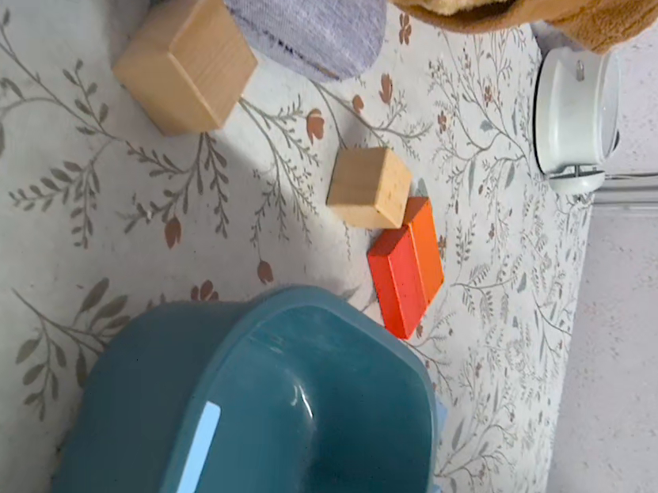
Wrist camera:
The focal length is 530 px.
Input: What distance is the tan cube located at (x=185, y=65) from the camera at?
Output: Maybe 16.2 cm.
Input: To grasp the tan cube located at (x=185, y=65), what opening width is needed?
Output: 3.9 cm or so.
